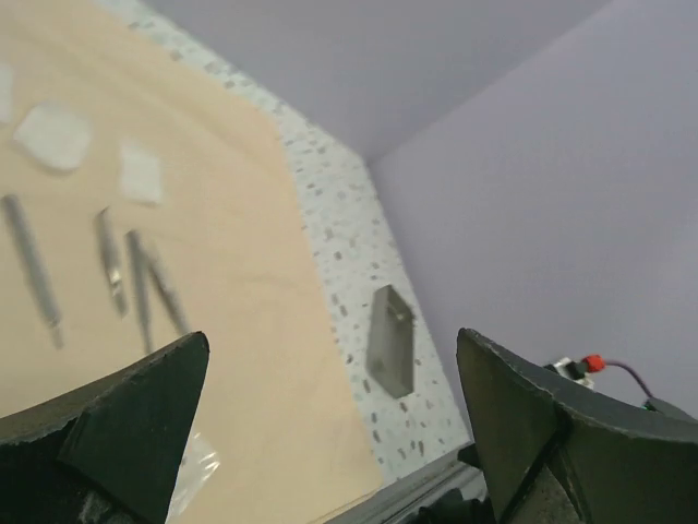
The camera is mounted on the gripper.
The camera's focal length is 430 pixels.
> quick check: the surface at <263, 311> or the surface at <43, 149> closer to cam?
The surface at <43, 149>.
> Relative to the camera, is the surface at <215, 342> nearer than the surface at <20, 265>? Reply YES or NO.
NO.
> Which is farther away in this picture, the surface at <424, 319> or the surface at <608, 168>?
The surface at <424, 319>.
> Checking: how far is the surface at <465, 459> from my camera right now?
Approx. 529 millimetres.
